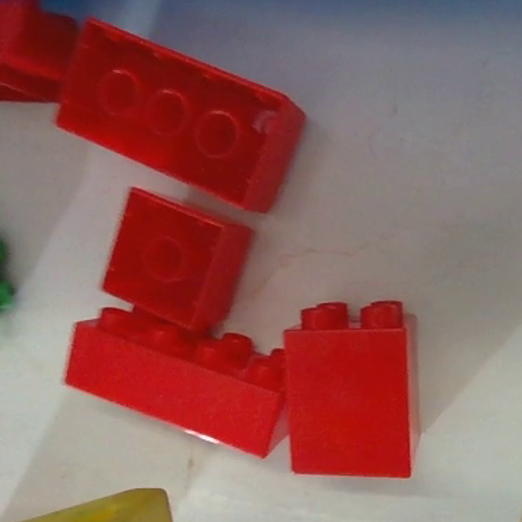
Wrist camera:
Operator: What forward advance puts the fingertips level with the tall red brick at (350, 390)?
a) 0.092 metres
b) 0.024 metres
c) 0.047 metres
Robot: c
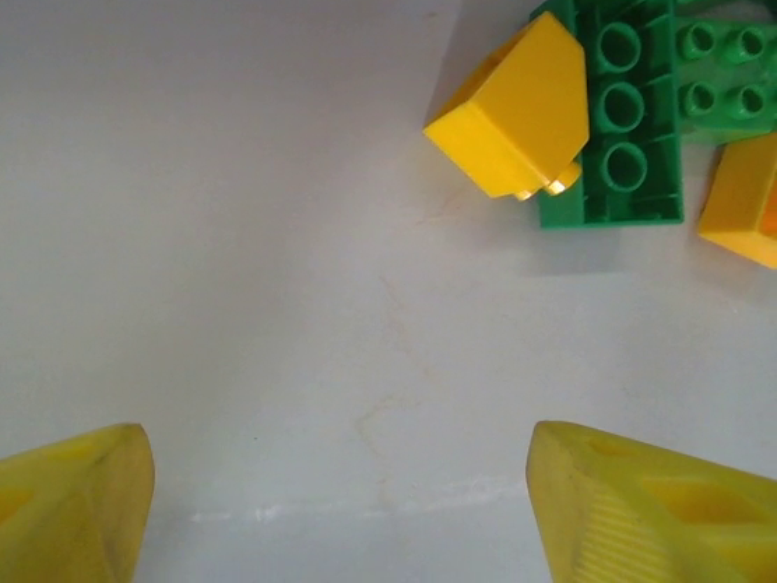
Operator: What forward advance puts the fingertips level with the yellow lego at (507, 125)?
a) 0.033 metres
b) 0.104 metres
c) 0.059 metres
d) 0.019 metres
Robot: c
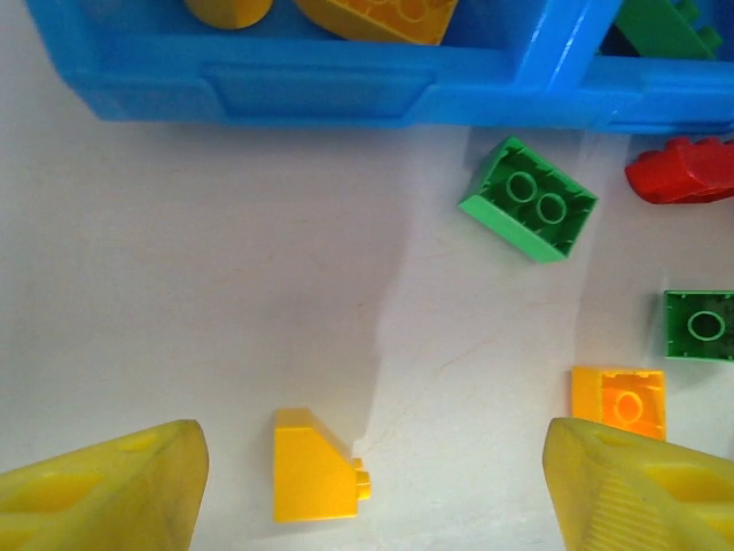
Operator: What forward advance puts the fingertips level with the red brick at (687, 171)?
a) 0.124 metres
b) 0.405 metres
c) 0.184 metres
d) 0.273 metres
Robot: a
